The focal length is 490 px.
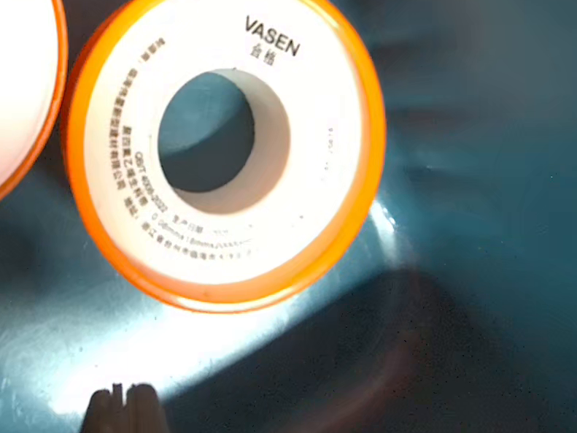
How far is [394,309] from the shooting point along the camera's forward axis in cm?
16.2

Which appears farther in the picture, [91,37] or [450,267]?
[450,267]

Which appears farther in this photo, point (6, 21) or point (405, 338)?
point (405, 338)

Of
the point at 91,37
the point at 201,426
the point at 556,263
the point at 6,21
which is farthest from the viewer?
the point at 201,426

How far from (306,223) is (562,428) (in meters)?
0.07

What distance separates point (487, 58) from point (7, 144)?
0.313ft

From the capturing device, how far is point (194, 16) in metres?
0.10

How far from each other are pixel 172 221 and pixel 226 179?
3.1cm

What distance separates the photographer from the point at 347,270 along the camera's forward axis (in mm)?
154

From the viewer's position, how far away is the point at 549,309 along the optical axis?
13.1 cm

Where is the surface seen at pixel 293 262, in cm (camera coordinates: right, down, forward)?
(0.0, 0.9, 11.8)

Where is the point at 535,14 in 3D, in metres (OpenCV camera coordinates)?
(0.040, -0.033, 0.098)

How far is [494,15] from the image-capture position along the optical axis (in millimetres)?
104

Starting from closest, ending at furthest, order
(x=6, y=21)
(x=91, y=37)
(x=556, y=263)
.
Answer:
(x=6, y=21), (x=91, y=37), (x=556, y=263)

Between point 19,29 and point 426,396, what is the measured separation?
13.3cm

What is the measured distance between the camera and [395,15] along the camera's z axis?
12.1 centimetres

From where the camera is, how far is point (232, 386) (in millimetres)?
147

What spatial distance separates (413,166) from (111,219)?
0.266 ft

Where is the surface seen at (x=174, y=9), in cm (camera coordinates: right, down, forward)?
(-2.2, -3.9, 9.5)

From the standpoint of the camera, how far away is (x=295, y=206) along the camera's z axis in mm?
115

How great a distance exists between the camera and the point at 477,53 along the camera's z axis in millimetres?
111

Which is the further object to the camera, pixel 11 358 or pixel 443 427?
pixel 443 427
